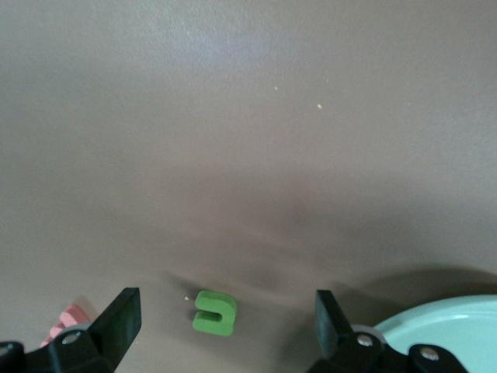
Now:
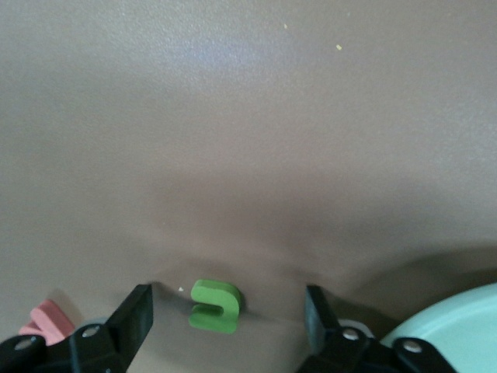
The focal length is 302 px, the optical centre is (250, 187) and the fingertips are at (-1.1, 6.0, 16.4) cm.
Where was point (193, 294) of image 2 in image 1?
[197, 303]
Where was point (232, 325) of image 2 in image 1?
[229, 329]
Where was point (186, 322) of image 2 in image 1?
[190, 325]
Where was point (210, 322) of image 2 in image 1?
[210, 326]
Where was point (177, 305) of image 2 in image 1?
[183, 310]
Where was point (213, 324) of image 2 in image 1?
[213, 328]
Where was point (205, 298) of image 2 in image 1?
[206, 307]
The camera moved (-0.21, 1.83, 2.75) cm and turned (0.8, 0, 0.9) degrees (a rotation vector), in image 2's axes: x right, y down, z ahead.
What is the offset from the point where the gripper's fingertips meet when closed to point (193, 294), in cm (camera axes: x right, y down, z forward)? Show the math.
Match in image 1: (197, 303)
Lens distortion: small
Corrected for the turn = (197, 303) rotated by (-0.8, 0, -0.9) degrees = (199, 309)
Disparity in y = 309 − 294 = 15 px
Pixels from centre = 309 − 187 = 122 px
Depth = (focal length × move down − pixels from centre × move ahead) / disparity = (302 × 1.83 − 122 × 2.75) / 15 = (552.66 − 335.5) / 15 = 217.16 / 15 = 14.5 cm
Right of the camera = (x − centre x) × depth / focal length = (193 − 250) × 14.5 / 302 = -2.7 cm
Down from the camera = (y − centre y) × depth / focal length = (294 − 187) × 14.5 / 302 = 5.1 cm
Offset = (right, down, depth) − fingertips = (-2.7, 5.1, 14.5) − (-1.1, 6.0, 16.4) = (-1.6, -0.9, -1.9) cm
Would closing now pinch that exact spot? maybe
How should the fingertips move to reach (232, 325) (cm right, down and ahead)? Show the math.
Match in image 1: (229, 329)
Lens distortion: small
Corrected for the turn = (229, 329) rotated by (-0.8, 0, -0.9) degrees = (231, 334)
Disparity in y = 334 − 325 = 9 px, too small to triangulate
Estimated depth ≈ 14.5 cm
Right of the camera = (x − centre x) × depth / focal length = (232 − 250) × 14.5 / 302 = -0.9 cm
Down from the camera = (y − centre y) × depth / focal length = (325 − 187) × 14.5 / 302 = 6.6 cm
Offset = (right, down, depth) − fingertips = (-0.9, 6.6, 14.5) − (-1.1, 6.0, 16.4) = (0.2, 0.6, -1.9) cm
Would closing now pinch that exact spot? yes
